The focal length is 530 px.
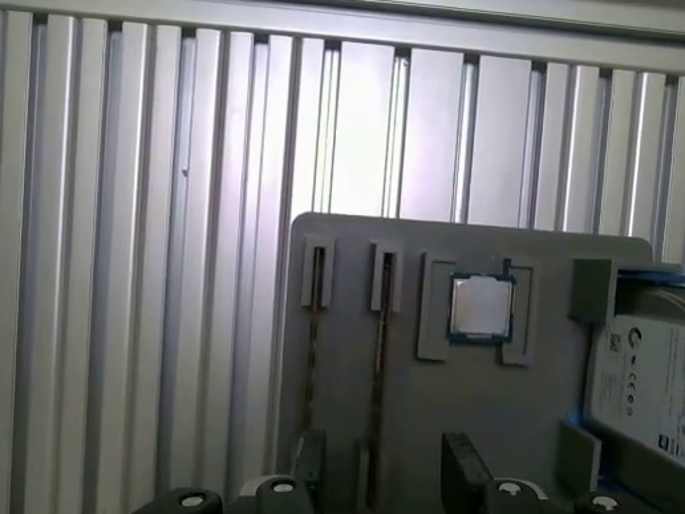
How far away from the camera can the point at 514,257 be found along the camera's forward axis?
290 mm

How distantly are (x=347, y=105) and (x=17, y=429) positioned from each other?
0.259 meters

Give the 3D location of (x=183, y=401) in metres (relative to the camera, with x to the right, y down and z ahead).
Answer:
(-0.090, 0.082, 0.293)

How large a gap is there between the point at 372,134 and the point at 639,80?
0.520 feet

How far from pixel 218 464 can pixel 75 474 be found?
0.081 m

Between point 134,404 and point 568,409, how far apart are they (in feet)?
0.810

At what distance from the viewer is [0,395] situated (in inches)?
11.37

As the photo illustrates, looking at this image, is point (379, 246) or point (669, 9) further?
point (669, 9)

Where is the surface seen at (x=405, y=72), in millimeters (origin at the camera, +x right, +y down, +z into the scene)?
(35, -104, 300)

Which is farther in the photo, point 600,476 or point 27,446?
point 27,446

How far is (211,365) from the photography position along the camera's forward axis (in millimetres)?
293

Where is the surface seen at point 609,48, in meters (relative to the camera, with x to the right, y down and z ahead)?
(0.153, -0.119, 0.304)

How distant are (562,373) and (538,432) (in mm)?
36

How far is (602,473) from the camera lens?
0.265 m

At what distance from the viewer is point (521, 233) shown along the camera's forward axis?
293 mm

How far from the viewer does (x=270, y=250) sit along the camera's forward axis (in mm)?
295

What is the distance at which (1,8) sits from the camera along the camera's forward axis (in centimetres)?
29.0

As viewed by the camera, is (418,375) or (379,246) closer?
(379,246)

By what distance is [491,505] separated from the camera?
99mm

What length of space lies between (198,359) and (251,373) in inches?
1.22

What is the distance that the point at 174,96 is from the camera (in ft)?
0.963
